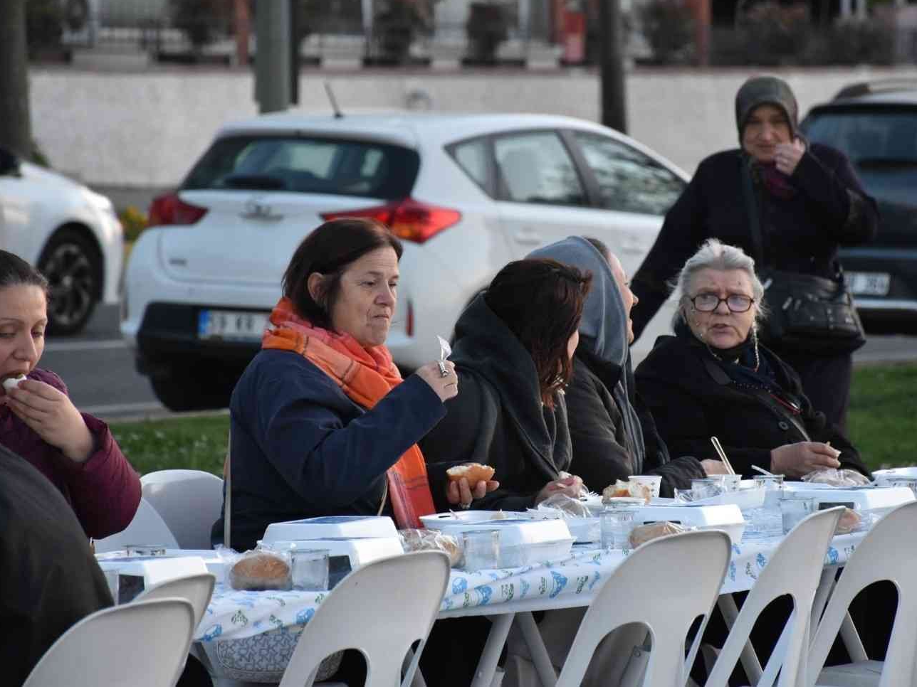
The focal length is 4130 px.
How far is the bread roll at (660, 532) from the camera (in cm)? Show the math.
Edge pixels: (630, 546), (684, 527)
Actual span ≈ 12.1 cm
Span in pixels = sqrt((684 - 630)^2 + (546 - 527)^2) = 57 px
Depth = focal length * actual span / span in pixels = 4130 * 12.1 / 57 = 876.7 cm
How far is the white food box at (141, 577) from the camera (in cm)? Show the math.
Edge pixels: (108, 585), (202, 551)
Actual span ≈ 17.7 cm
Span in pixels = sqrt((202 - 108)^2 + (585 - 551)^2) = 100 px
Depth = focal length * actual span / span in pixels = 4130 * 17.7 / 100 = 731.0 cm
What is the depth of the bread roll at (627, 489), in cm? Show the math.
Edge pixels: (602, 492), (652, 494)
Actual span ≈ 11.8 cm
Span in pixels = sqrt((652 - 602)^2 + (494 - 492)^2) = 50 px
Depth = focal length * actual span / span in pixels = 4130 * 11.8 / 50 = 974.7 cm
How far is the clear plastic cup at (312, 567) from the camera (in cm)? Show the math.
Edge pixels: (309, 549), (309, 590)
Actual span ≈ 7.7 cm
Span in pixels = 590 - 549 = 41 px
Depth = focal length * actual span / span in pixels = 4130 * 7.7 / 41 = 775.6 cm
